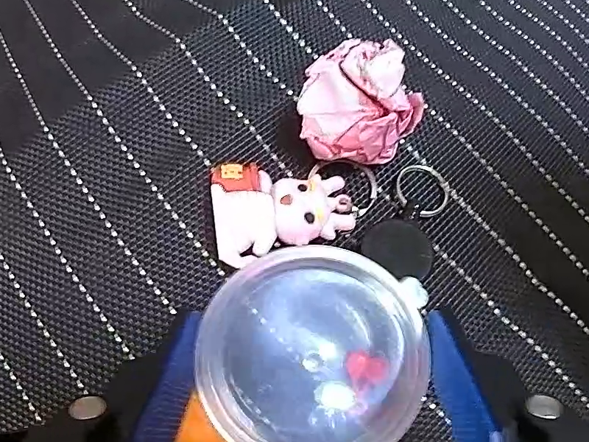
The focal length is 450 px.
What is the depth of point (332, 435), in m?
0.105
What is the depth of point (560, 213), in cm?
16.5
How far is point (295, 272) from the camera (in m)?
0.117
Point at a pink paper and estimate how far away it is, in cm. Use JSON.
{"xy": [357, 107], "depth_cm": 13.2}
